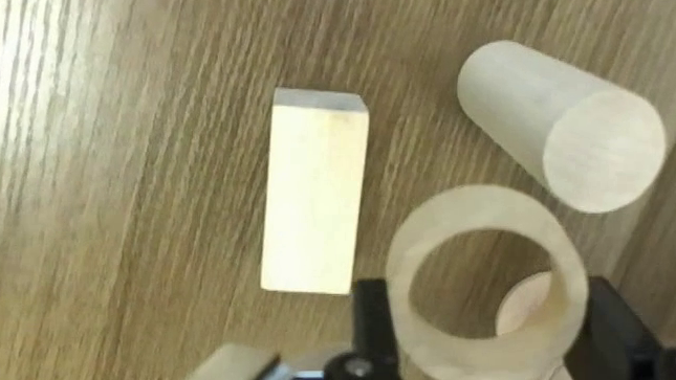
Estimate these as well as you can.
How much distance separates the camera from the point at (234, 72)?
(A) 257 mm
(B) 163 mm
A
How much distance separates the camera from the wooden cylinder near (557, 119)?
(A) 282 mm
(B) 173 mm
B
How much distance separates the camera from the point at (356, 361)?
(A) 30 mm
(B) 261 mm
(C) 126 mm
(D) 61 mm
C
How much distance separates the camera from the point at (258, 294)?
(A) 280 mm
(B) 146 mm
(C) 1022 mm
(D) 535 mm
A
